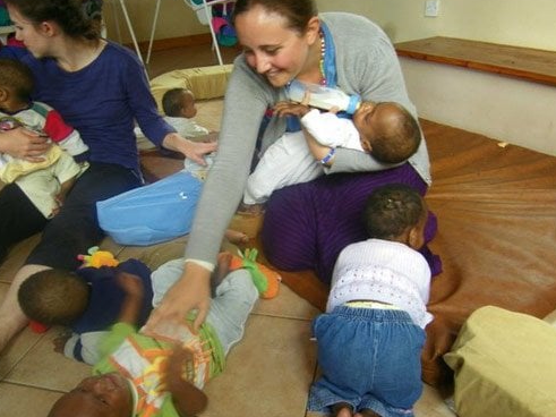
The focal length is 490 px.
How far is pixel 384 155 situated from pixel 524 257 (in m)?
0.58

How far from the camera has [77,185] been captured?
174cm

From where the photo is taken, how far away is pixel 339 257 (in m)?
1.28

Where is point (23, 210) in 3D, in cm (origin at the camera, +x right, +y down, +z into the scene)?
(-90, 1, 169)

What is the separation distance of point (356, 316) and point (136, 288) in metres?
0.59

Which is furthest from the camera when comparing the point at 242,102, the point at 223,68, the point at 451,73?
the point at 223,68

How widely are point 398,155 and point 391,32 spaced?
259 centimetres

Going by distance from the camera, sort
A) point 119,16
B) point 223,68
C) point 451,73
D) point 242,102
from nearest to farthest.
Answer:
point 242,102 → point 451,73 → point 223,68 → point 119,16

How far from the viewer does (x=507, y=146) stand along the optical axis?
2309 mm

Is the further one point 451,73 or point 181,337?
point 451,73

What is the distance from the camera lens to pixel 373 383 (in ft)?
3.48

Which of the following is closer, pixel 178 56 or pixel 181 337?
pixel 181 337

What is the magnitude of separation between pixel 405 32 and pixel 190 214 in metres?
2.48

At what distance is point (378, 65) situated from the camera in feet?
4.62

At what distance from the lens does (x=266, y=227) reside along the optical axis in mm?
1601

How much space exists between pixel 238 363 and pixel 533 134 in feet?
6.14

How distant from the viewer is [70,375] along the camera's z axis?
1275 millimetres

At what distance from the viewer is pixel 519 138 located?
2.45 metres

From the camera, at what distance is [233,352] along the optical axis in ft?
4.34

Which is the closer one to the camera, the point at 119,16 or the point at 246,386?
the point at 246,386

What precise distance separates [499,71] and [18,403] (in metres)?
2.39

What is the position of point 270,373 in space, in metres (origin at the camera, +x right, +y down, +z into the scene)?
(-0.02, 0.43, 1.26)

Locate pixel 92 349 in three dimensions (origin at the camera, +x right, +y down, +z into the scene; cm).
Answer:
(-47, 36, 123)
